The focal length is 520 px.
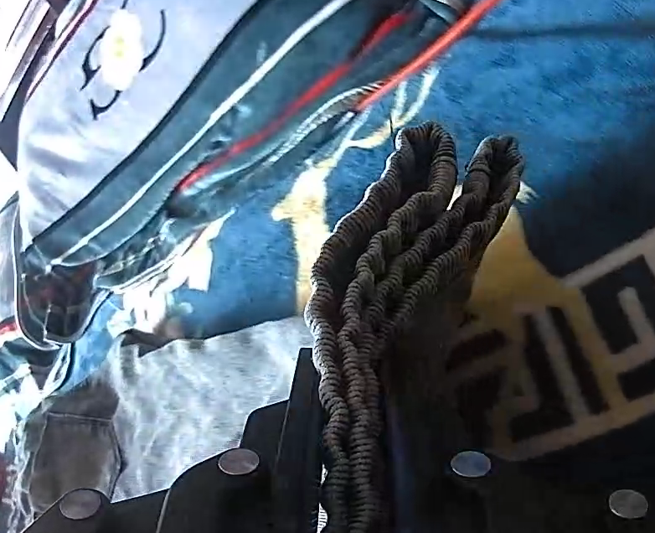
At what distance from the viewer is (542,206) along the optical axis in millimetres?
200

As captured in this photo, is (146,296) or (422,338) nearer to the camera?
(422,338)

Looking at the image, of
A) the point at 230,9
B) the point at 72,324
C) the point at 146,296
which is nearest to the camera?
the point at 230,9

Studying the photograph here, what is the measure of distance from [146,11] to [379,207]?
44.1 centimetres

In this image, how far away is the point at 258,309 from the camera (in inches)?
13.14

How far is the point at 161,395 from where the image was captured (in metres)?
0.355

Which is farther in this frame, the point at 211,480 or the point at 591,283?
the point at 591,283

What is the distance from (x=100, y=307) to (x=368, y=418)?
0.550 m

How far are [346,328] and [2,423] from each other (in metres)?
0.949

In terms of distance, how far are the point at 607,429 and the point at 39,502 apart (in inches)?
18.30

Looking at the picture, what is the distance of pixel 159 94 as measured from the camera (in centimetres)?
45.9

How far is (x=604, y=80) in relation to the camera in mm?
189

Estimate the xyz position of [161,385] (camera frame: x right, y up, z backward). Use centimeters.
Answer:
(-12.2, -8.8, -35.8)

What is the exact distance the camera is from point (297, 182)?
355 millimetres

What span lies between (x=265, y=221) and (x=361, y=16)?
158 mm

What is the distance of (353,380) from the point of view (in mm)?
101

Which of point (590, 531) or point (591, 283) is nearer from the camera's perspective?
point (590, 531)

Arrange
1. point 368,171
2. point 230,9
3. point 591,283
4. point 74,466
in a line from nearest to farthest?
point 591,283, point 368,171, point 230,9, point 74,466

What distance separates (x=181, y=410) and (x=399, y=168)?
0.861ft

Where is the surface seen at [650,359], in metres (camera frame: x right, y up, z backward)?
(0.104, -0.032, -0.142)

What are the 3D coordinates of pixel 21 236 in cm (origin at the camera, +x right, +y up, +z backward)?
(-46.5, 3.7, -68.3)

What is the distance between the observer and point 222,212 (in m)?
0.422

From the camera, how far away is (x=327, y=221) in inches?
11.93
